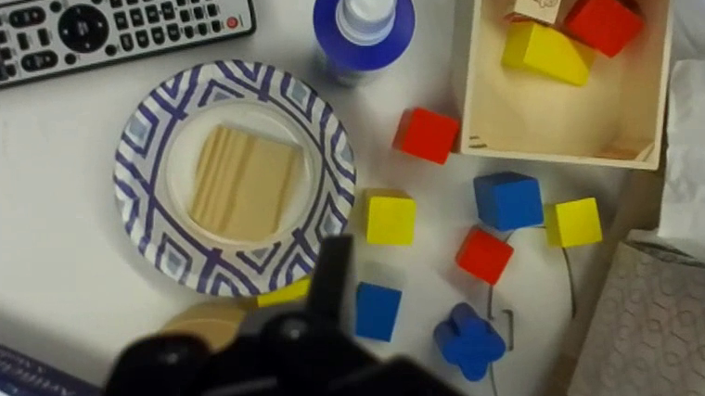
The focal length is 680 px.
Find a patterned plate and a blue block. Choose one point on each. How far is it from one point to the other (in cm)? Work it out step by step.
Patterned plate: at (326, 157), depth ≈ 45.0 cm
Blue block: at (510, 202), depth ≈ 44.1 cm
Difference across the image ≈ 12.4 cm
Depth difference = 45.0 − 44.1 = 0.9 cm
Straight-line distance = √(difference across the image² + depth difference²) = √(12.4² + 0.9²) = 12.4 cm
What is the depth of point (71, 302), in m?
0.46
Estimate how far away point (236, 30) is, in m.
0.44
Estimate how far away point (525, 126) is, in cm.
50.0
